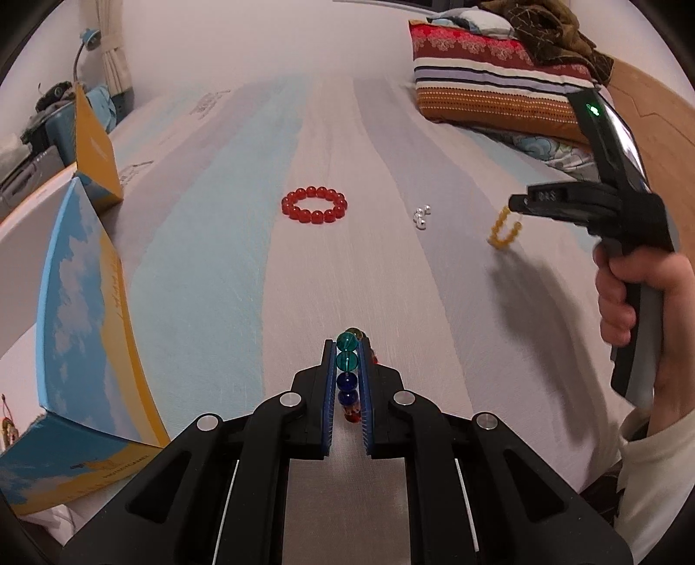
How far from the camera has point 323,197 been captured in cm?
31.2

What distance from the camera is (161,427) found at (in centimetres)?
13.6

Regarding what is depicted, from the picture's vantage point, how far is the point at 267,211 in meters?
0.292

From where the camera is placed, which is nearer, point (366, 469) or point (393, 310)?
point (366, 469)

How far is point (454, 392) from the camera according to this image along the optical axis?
0.174 m

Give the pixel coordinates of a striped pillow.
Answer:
[499,74]

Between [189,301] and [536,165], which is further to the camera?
[536,165]

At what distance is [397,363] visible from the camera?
0.614 ft

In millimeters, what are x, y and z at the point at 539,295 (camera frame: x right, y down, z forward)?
(212, 11, 237)

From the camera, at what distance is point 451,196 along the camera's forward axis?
0.346 meters

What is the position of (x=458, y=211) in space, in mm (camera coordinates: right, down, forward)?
(148, -98, 320)

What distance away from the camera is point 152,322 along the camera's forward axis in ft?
0.618

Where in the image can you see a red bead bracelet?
(315, 204)

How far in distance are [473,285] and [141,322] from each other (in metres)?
0.313

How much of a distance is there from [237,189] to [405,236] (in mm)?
229

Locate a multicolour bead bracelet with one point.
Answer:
(347, 363)

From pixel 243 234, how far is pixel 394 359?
195 millimetres

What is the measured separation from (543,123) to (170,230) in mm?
914

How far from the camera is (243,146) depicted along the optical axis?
442 mm

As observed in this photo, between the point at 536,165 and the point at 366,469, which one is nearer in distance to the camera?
the point at 366,469
